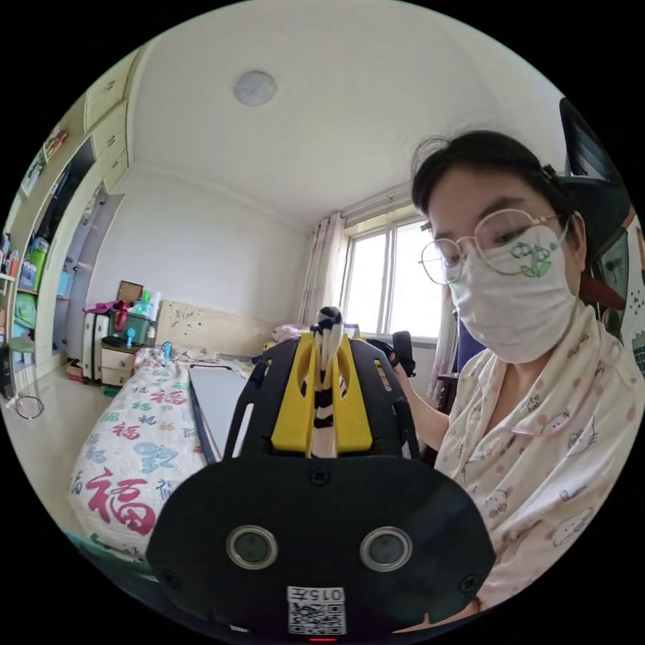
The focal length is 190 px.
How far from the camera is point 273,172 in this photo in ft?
7.79

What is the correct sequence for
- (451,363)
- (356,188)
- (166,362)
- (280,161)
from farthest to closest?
(356,188) → (280,161) → (166,362) → (451,363)

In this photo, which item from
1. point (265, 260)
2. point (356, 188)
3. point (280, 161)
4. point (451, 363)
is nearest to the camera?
point (451, 363)

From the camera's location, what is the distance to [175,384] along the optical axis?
119.7 centimetres

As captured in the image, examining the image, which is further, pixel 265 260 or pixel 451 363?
pixel 265 260

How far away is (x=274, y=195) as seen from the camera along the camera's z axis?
2.93m

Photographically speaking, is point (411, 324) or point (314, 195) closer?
point (411, 324)

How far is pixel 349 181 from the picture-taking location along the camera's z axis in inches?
97.88

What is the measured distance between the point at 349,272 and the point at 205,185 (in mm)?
3210

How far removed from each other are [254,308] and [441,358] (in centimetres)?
300.6

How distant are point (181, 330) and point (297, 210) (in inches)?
121.27

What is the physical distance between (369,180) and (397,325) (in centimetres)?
232.3

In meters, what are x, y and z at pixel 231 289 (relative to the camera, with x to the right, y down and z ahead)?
(-1.593, -0.671, 2.985)

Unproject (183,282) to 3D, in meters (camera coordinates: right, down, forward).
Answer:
(-2.219, -0.733, 2.448)

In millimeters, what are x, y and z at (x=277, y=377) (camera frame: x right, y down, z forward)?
(-22, 23, 86)

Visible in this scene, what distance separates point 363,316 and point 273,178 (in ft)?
9.26

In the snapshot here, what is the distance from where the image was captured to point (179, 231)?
7.524ft

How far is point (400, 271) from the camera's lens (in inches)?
100.99

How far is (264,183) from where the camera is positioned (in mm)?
2608

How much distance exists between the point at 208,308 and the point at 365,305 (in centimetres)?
258.6

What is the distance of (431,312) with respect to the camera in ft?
6.96

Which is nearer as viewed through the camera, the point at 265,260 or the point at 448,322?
the point at 448,322

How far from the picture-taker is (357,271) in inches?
129.65
